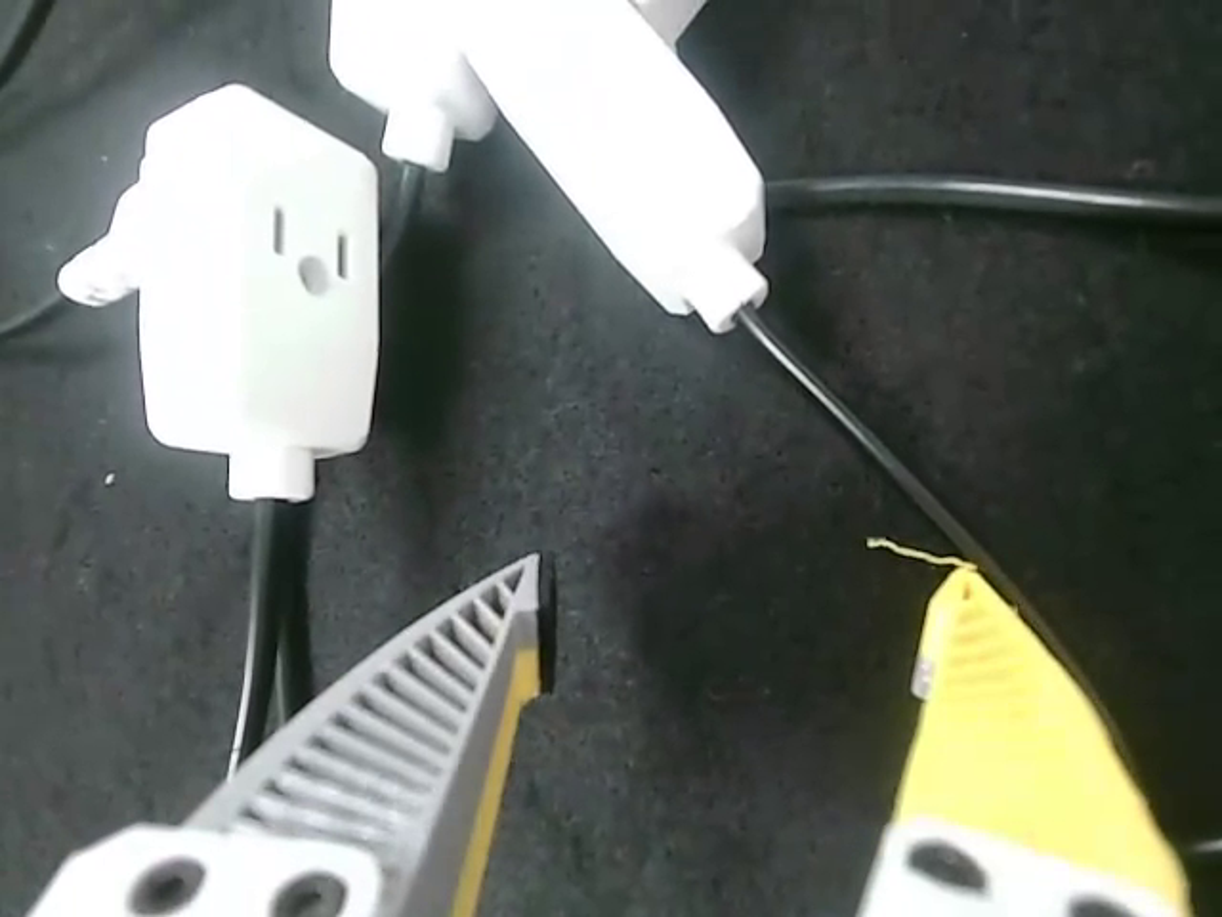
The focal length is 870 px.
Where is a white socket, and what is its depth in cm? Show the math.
Pixel: (252, 287)
Opposite edges: (159, 443), (346, 143)
Size in the image = sqrt((346 - 159)**2 + (443 - 143)**2) = 354 px
Real size ~ 5.3 cm
Depth = focal length * real size / size in the image = 870 * 5.3 / 354 = 13.0 cm
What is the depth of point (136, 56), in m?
0.172
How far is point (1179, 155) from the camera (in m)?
0.118
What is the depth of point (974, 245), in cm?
12.5
